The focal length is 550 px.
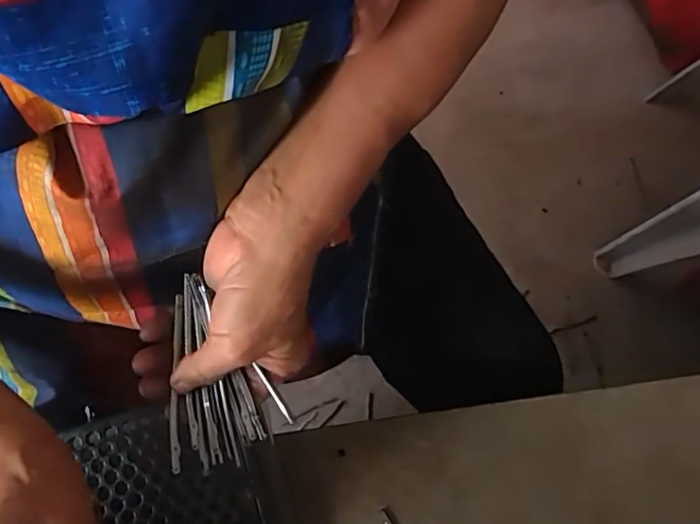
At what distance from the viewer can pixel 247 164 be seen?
11.56 inches

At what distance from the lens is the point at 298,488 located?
0.43 m

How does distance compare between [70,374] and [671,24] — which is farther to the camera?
[671,24]

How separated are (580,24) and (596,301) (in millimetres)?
543

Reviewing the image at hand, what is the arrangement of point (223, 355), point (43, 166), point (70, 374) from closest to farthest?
point (43, 166) < point (223, 355) < point (70, 374)

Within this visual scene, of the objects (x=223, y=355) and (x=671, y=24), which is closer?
(x=223, y=355)

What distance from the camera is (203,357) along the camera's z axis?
0.29 metres

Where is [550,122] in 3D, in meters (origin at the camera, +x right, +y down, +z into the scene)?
(0.376, -0.266, 1.119)

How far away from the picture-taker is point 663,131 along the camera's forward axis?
1.09m

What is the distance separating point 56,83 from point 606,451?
47.2cm

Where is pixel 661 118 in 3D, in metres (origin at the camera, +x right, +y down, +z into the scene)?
(0.564, -0.263, 1.106)

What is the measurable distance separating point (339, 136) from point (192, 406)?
0.579 feet

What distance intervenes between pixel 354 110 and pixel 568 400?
31.5 centimetres

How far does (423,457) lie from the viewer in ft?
1.45

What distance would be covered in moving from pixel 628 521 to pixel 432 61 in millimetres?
388

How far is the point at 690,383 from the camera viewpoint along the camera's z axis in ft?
1.58

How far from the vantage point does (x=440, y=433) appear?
44.4cm

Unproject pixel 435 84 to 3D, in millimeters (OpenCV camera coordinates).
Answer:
(44, -96, 309)

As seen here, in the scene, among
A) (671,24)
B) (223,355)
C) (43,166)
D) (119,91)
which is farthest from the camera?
(671,24)

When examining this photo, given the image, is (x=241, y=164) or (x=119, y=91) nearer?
(x=119, y=91)

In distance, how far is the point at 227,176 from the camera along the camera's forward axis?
11.32 inches

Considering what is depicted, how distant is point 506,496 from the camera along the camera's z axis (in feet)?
1.45

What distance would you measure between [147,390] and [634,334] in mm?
953
